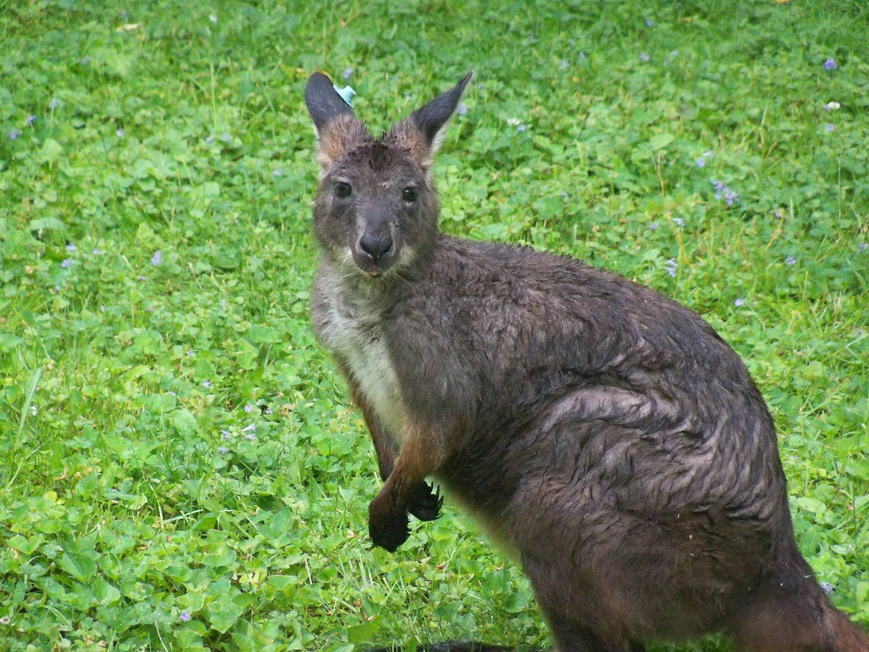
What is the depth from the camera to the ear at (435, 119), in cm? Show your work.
Edge pixels: (470, 70), (422, 168)
Actual span across the line of sight: about 9.2 cm
Apparent span = sqrt((470 - 422)^2 + (168 - 70)^2) = 109 px
Focal length: about 7130 px
Depth = focal length * actual span / apparent span = 7130 * 9.2 / 109 = 601.8 cm
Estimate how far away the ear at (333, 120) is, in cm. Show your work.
Edge pixels: (309, 77), (356, 146)
Actual span across the line of sight: about 7.2 cm
Apparent span = sqrt((356 - 309)^2 + (146 - 77)^2) = 83 px
Depth = focal length * actual span / apparent span = 7130 * 7.2 / 83 = 618.5 cm
